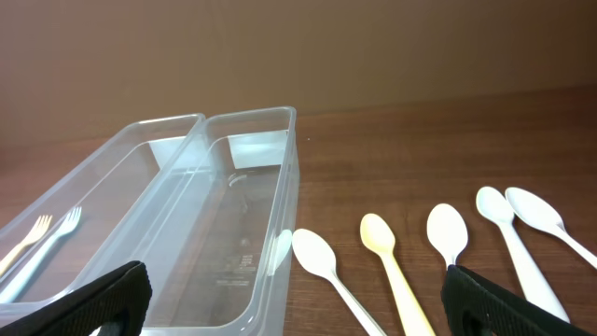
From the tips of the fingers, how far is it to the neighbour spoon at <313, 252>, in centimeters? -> about 23.3 cm
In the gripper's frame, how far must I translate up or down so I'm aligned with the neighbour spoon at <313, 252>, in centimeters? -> down: 14.4 cm
